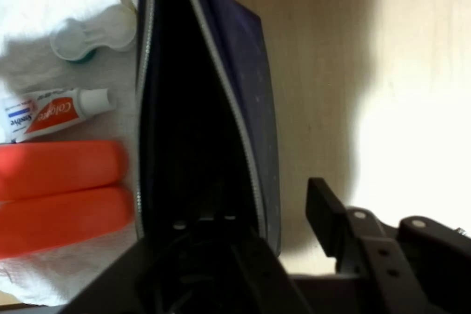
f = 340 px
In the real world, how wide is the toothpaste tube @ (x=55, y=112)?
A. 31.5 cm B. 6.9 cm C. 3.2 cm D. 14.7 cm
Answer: C. 3.2 cm
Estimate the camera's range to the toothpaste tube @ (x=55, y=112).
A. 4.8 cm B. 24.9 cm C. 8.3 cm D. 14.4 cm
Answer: B. 24.9 cm
